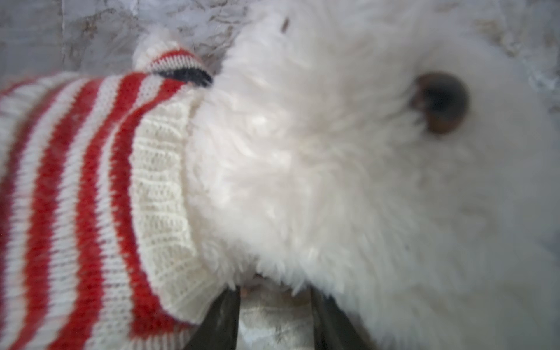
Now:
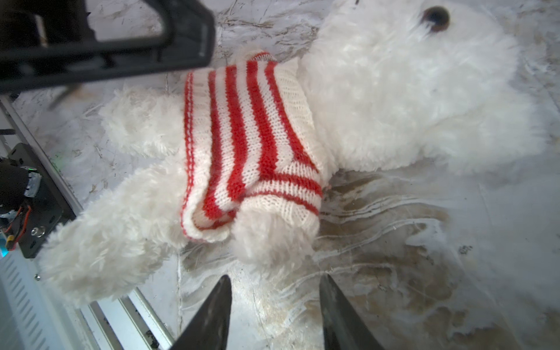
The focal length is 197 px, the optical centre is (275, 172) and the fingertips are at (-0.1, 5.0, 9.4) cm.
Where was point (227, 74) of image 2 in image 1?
[74, 104]
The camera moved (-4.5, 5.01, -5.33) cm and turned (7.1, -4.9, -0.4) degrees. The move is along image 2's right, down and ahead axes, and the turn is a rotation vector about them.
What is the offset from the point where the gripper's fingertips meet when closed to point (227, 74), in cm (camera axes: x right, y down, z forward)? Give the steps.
Same point in image 1: (74, 104)
Lens distortion: small
With the camera's turn undone = (74, 104) rotated by (-7.1, 4.9, 0.4) degrees = (112, 133)
Disparity in x = 112 - 227 = -115 px
Pixels from centre = 112 - 275 = -163 px
Depth = (focal length · move right - pixels from centre · move ahead) / disparity = (197 · (-4.5) - (-163) · (-5.33)) / (-115) = (-886.5 - 868.79) / (-115) = -1755.29 / (-115) = 15.3 cm
Right of the camera ≈ -3.7 cm
Down from the camera ≈ -7.1 cm
From the fingertips = (right, down, depth) - fingertips = (-3.7, -7.1, 15.3) - (-0.1, 5.0, 9.4) = (-3.6, -12.1, 5.9) cm
Is that point where the fingertips would close? no
